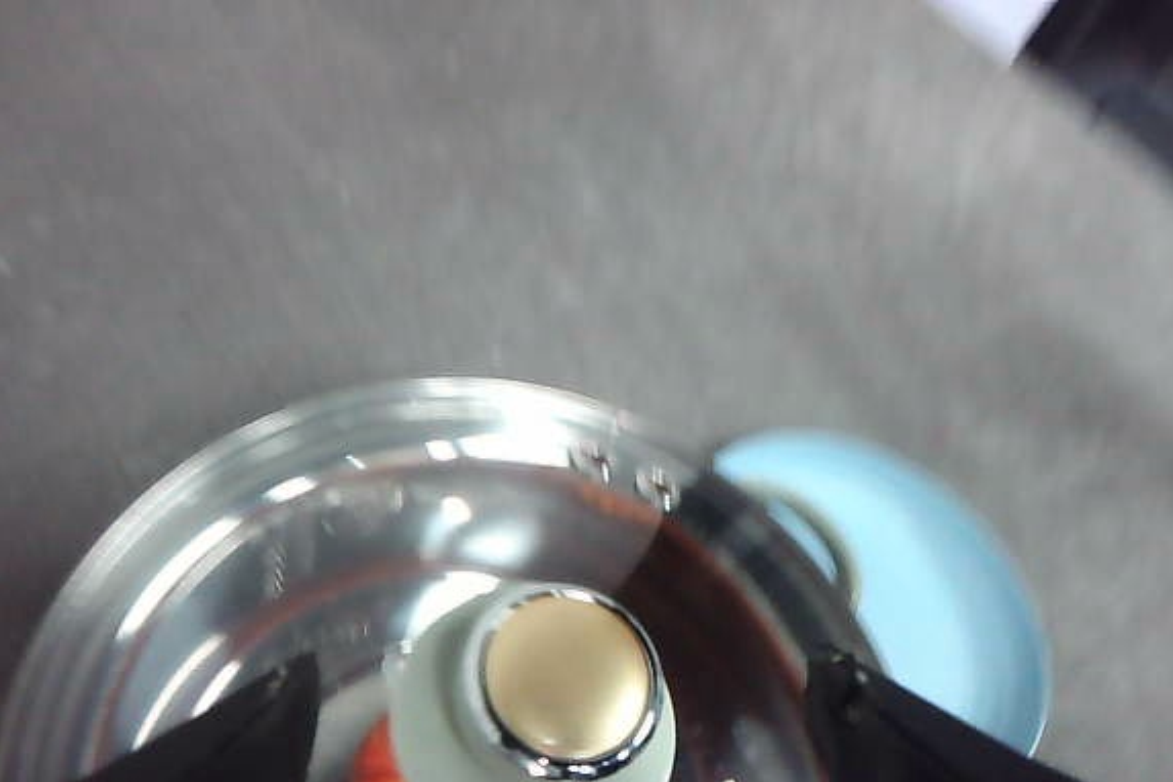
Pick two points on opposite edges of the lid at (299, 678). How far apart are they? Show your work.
Actual size ≈ 22.4 cm
Edges: (18, 677), (802, 681)
Size in the image = √((802 − 18)² + (681 − 677)²) = 784 px
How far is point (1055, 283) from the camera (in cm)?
69.2
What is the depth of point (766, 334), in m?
0.578
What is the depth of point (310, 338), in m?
0.479
